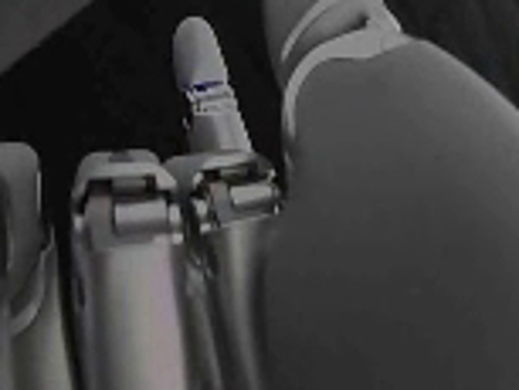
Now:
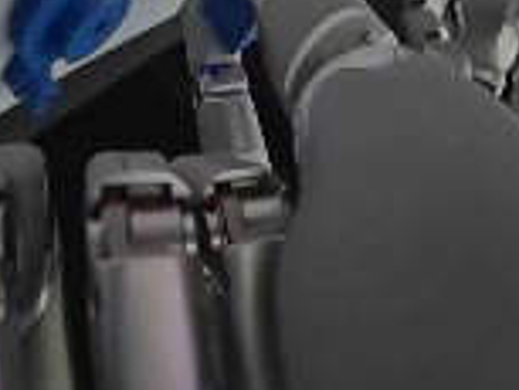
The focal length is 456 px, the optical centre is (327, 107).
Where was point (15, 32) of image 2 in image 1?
out of view
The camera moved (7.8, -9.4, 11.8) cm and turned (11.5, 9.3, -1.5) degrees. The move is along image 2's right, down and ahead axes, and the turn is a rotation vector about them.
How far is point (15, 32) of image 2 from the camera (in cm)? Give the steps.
Same point in image 1: out of view, so can't triangulate
Estimated depth ≈ 15.0 cm
